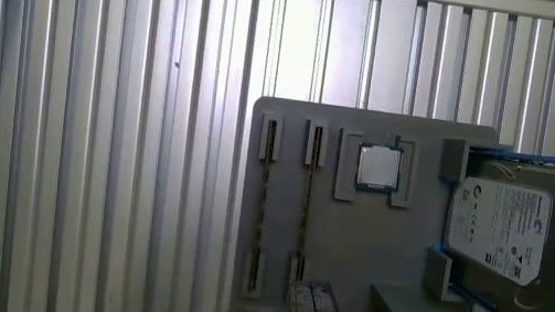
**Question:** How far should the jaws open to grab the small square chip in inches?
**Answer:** 1.3

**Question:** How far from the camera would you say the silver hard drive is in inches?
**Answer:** 10.4

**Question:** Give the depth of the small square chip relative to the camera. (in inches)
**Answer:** 13.6

